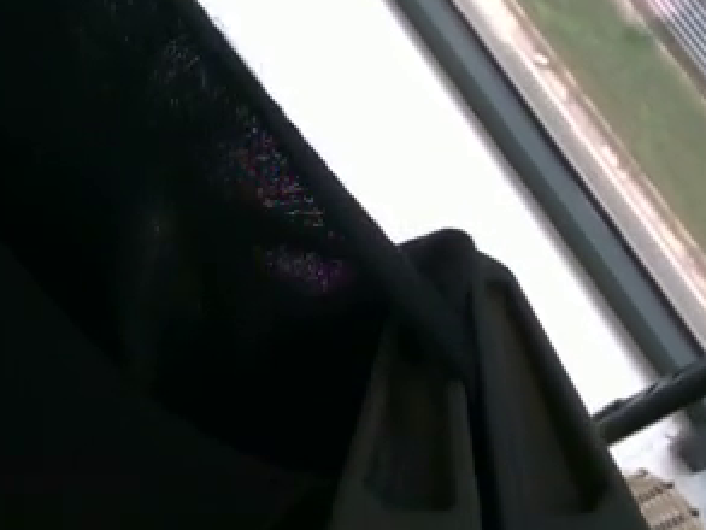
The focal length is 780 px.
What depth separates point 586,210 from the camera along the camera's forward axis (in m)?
1.467

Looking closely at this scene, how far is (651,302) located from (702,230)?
15.9cm

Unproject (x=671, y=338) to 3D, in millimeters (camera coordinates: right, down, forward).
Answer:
(580, 134, 1389)

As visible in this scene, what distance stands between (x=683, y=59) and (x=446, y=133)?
1.438 feet

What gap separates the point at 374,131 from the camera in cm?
143.0

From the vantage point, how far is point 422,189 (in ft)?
4.634

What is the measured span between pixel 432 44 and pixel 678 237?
0.618 m

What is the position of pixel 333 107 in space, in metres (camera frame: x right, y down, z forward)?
(-0.033, -0.283, 1.422)

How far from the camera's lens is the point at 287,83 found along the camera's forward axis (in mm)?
1404

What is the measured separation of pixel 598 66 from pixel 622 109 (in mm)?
91

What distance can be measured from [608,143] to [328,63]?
1.773 feet

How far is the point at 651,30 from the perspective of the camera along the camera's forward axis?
4.318 feet

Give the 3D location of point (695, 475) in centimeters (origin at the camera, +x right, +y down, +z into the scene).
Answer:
(59.9, 36.9, 132.1)

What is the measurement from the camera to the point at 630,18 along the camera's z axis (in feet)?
4.399

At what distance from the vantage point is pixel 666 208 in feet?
4.553

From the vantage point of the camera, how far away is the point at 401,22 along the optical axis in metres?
1.604

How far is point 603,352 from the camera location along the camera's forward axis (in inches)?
54.61
